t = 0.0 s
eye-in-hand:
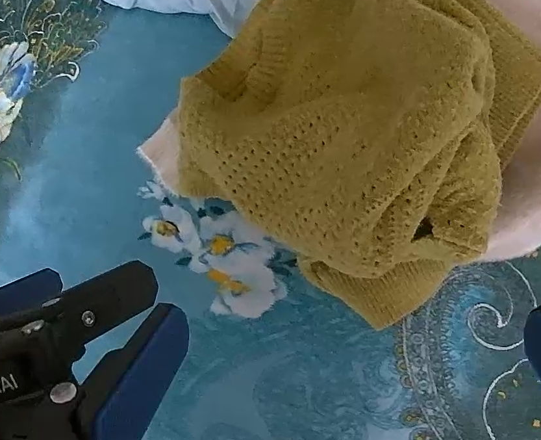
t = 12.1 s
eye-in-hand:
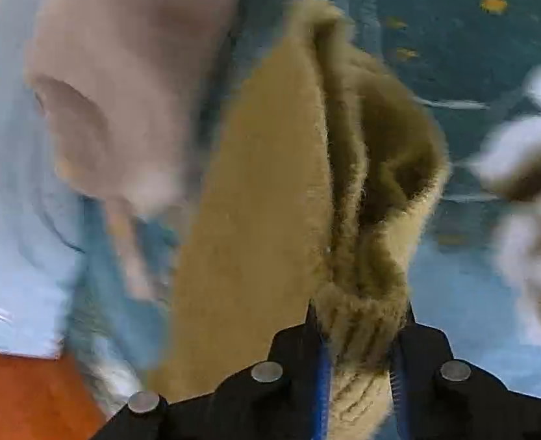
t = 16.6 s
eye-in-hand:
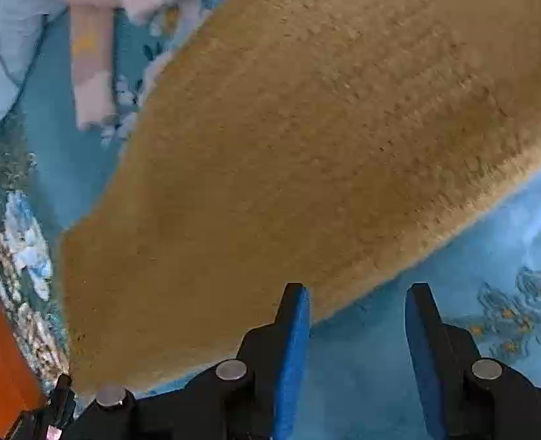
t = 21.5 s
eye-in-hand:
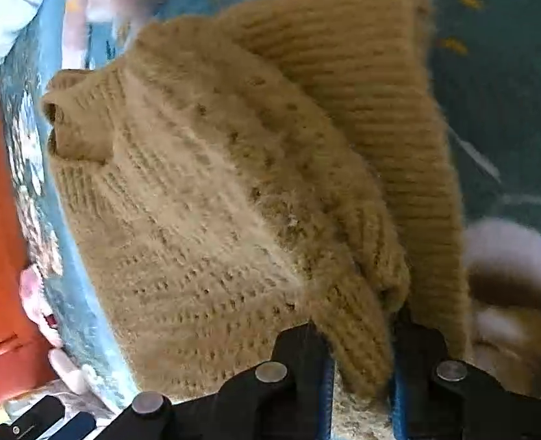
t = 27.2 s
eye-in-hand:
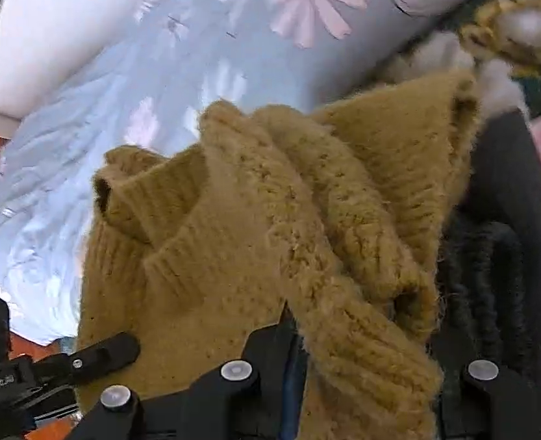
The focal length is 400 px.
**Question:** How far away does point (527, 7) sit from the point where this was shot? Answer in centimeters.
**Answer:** 23 cm

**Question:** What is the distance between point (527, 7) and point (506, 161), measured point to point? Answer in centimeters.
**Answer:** 18 cm

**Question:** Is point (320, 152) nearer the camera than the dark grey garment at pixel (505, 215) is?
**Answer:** yes

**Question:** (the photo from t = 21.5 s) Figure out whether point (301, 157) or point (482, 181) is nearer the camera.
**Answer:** point (301, 157)

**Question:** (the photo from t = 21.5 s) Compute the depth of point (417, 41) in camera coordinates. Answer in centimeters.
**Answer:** 9 cm

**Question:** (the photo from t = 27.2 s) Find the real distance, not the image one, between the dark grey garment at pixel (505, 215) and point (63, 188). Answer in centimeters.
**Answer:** 108 cm

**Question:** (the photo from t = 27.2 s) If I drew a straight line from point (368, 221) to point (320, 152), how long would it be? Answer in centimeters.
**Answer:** 3 cm

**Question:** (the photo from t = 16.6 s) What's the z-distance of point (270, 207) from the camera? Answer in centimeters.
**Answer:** 28 cm

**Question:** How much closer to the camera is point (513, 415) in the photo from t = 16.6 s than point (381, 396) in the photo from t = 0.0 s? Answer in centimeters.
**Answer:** 27 cm

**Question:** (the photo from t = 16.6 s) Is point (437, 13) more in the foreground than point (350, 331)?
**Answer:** yes

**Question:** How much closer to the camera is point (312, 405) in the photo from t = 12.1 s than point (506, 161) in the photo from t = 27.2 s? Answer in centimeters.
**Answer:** 8 cm

